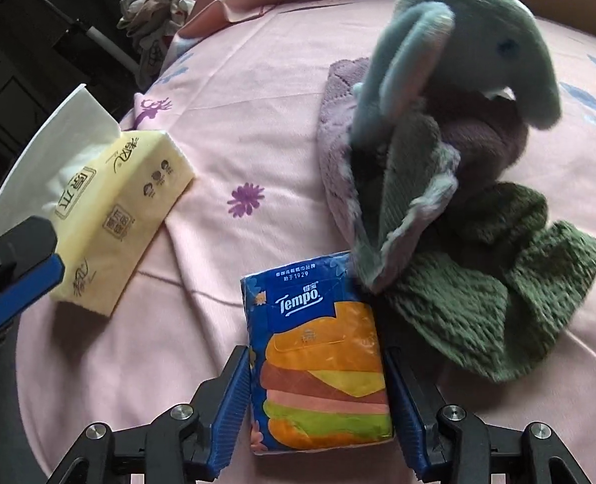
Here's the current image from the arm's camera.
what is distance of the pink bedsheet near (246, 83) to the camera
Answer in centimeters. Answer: 25.5cm
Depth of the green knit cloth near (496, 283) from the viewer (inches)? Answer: 3.7in
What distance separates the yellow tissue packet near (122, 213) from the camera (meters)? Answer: 0.164m
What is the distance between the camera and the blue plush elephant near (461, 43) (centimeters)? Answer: 8.6cm
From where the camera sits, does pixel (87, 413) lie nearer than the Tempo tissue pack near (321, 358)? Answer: nope
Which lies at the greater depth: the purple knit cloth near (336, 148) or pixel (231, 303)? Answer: pixel (231, 303)
